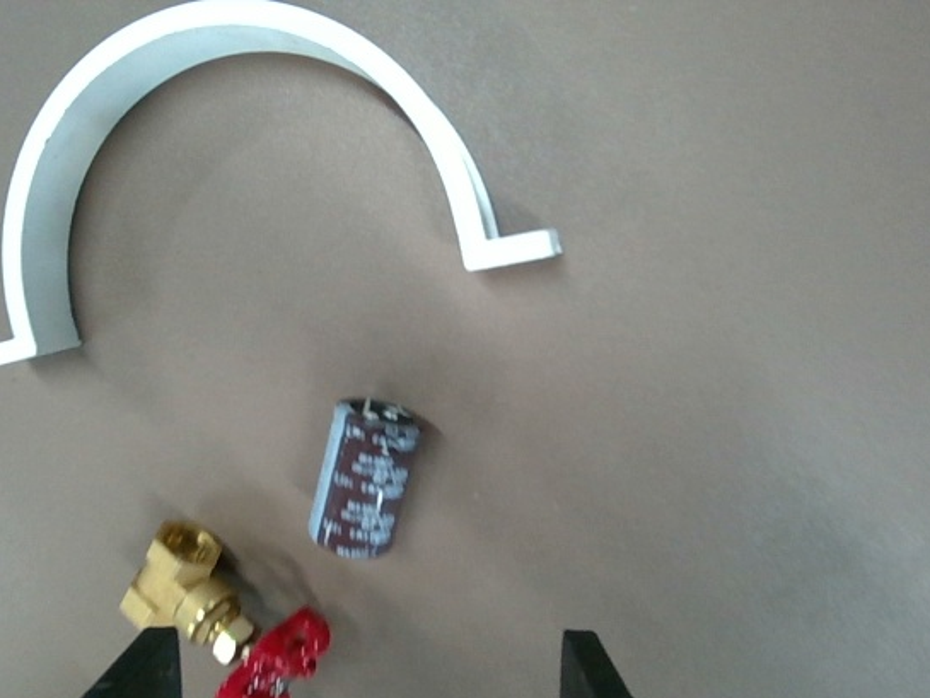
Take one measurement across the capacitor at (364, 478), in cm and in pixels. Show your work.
Real size ~ 2.8 cm
Edges: (321, 468), (406, 489)
Size in pixels = sqrt((406 - 321)**2 + (489 - 468)**2) = 88 px
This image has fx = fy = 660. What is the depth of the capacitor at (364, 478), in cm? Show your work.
Distance = focal length * real size / size in pixels = 660 * 2.8 / 88 = 21.0 cm
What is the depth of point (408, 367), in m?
0.225
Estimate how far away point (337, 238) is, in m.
0.219
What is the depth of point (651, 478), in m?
0.219
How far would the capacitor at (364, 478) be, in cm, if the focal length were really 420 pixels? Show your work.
Distance = focal length * real size / size in pixels = 420 * 2.8 / 88 = 13.4 cm
